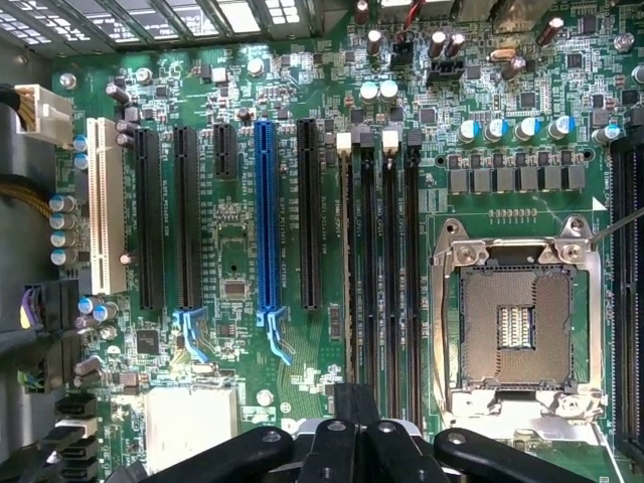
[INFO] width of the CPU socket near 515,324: 3.1 inches
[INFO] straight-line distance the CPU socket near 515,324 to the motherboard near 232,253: 5.6 inches
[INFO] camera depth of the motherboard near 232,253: 7.9 inches
